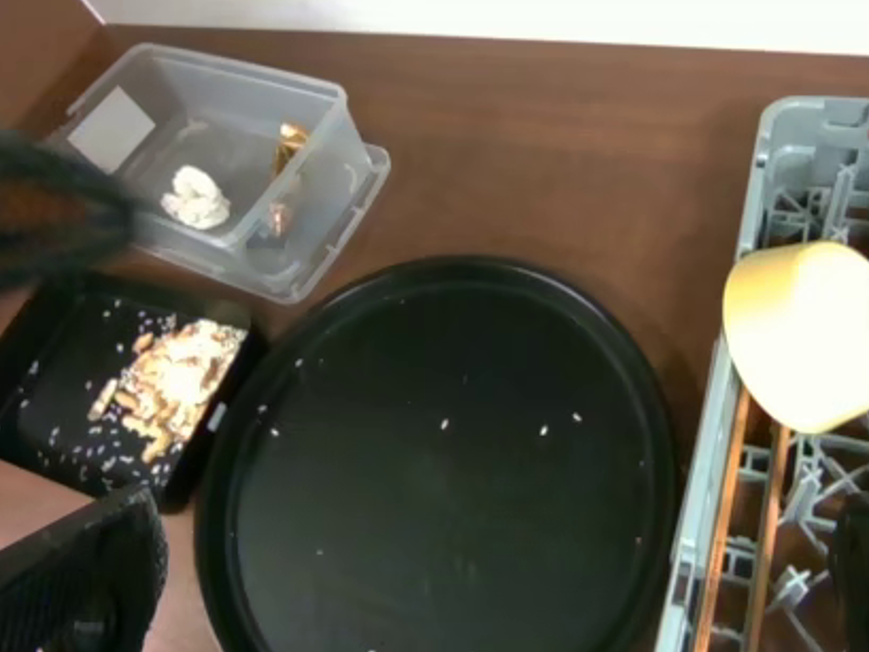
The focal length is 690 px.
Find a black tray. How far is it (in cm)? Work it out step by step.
Pixel: (26, 391)
Opposite edges: (62, 482), (144, 282)
Apparent size = √((144 - 62)² + (482 - 282)²) = 216 px
Real size ≈ 19.6 cm
Distance = focal length × real size / apparent size = 690 × 19.6 / 216 = 62.6 cm
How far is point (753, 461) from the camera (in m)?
0.453
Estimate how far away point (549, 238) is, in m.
0.610
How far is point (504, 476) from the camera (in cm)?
49.9
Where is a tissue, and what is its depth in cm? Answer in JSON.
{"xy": [194, 198], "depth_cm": 69.4}
